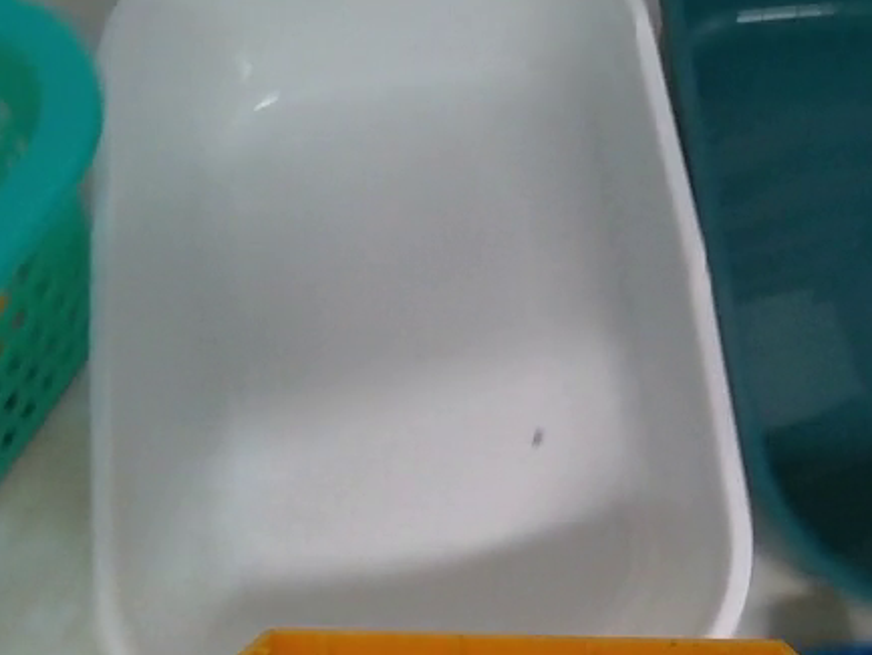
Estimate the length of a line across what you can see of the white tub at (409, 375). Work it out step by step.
Actual size ≈ 16.1 cm
Edge pixels: (95, 318), (704, 268)
Apparent size = √((704 - 95)² + (318 - 268)²) = 611 px
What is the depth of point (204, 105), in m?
0.272
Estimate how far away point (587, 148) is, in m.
0.282
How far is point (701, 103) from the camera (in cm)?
30.0
